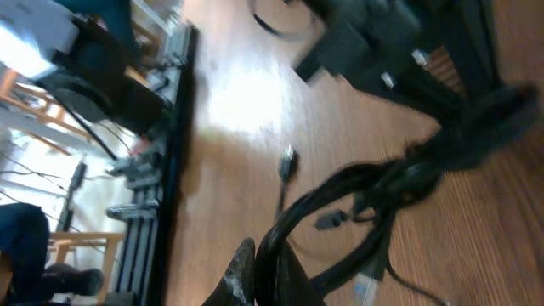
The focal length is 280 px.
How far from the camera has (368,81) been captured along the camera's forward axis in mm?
148

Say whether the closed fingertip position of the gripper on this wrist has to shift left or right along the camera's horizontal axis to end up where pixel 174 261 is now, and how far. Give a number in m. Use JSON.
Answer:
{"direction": "left", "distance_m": 0.108}

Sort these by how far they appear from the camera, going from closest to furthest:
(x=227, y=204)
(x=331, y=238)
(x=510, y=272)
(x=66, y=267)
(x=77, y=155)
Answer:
(x=510, y=272), (x=331, y=238), (x=227, y=204), (x=66, y=267), (x=77, y=155)

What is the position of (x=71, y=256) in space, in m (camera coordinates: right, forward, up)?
(-1.151, 1.590, -0.604)

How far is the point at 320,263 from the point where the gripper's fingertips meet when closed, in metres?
0.159

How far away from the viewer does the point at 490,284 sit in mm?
179

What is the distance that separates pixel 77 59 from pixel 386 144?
30.8cm

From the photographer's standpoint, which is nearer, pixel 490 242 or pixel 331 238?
pixel 490 242

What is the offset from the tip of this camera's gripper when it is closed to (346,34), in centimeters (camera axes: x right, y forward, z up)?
(3.3, 2.4, 8.6)

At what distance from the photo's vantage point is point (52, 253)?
1.304 metres

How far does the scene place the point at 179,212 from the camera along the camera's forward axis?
1.113 feet

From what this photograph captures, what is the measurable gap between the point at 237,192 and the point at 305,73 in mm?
190

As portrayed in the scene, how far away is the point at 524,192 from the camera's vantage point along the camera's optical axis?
0.618 ft

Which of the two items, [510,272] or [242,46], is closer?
[510,272]

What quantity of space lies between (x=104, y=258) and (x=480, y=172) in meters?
1.427

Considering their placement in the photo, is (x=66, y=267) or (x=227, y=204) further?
(x=66, y=267)

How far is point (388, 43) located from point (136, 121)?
32.1 centimetres

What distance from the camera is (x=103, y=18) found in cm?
135.4

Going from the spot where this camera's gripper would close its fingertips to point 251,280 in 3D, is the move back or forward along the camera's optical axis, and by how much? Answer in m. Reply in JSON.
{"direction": "back", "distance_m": 0.029}

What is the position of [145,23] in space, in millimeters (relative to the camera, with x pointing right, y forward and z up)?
(-1020, 2255, 1063)

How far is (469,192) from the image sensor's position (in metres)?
0.203

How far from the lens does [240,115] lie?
1.161ft

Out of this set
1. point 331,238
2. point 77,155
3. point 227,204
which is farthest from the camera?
point 77,155

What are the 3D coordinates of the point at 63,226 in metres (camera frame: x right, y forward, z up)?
(-1.452, 1.923, -0.521)

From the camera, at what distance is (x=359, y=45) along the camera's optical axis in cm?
12.2

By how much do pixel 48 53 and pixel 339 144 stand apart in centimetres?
28.4

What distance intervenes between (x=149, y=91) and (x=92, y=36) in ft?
0.303
